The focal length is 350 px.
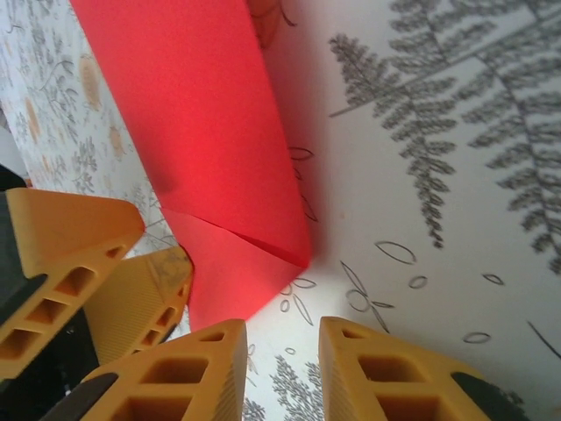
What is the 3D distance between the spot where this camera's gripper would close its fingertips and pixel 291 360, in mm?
41

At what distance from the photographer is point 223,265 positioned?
134mm

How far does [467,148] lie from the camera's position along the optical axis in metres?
0.061

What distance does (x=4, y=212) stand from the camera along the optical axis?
104mm

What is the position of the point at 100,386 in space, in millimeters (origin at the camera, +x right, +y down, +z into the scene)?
(-32, 31, 61)

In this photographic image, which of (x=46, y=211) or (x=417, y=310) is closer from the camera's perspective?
(x=417, y=310)

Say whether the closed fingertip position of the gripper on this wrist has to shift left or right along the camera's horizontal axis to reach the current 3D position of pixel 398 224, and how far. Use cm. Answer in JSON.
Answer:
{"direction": "right", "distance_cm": 2.5}

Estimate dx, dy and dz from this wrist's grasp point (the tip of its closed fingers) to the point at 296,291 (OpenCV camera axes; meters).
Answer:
(0.004, -0.008, 0.018)

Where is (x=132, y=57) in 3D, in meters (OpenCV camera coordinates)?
(-0.054, -0.055, 0.124)

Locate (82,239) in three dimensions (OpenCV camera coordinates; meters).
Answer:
(-0.062, 0.009, 0.108)

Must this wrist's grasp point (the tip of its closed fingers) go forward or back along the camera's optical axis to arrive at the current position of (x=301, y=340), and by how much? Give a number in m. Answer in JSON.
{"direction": "forward", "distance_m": 0.025}

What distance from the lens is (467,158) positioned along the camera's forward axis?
0.062 metres

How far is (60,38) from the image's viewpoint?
211mm

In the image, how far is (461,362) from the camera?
0.068 meters

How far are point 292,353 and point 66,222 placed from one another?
8.9 centimetres

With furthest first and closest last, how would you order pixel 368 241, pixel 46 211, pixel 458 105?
pixel 46 211 → pixel 368 241 → pixel 458 105

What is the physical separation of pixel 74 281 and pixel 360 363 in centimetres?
9.6

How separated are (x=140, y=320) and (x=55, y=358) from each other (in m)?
0.043

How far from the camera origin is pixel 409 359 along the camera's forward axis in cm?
7.0

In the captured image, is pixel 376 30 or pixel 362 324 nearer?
pixel 376 30

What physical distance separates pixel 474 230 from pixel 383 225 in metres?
0.020

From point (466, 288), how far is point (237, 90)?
0.074 m

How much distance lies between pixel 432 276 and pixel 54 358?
16.8cm

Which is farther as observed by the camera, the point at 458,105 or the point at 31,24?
the point at 31,24

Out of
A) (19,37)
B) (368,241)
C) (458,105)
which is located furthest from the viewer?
(19,37)

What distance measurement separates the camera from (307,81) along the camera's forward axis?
0.271 ft

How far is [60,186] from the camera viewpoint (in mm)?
370
